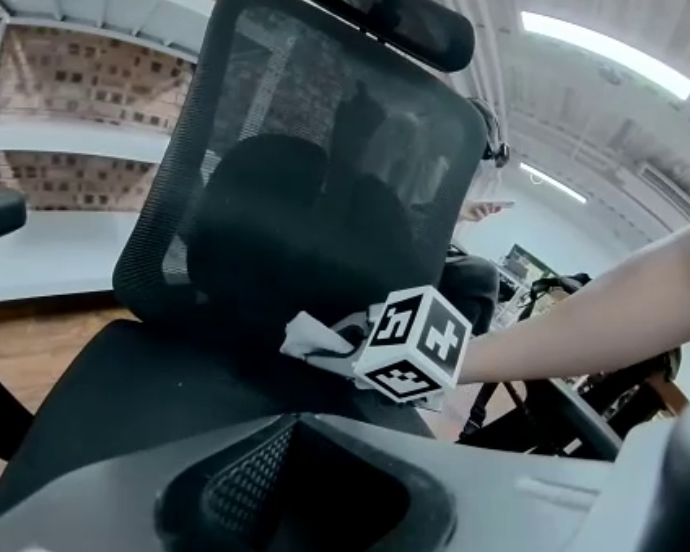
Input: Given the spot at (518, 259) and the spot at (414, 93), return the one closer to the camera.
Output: spot at (414, 93)
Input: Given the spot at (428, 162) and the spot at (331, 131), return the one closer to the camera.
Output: spot at (331, 131)
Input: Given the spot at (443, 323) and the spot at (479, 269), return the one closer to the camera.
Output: spot at (443, 323)
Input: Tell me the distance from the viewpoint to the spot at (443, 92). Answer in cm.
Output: 40.8
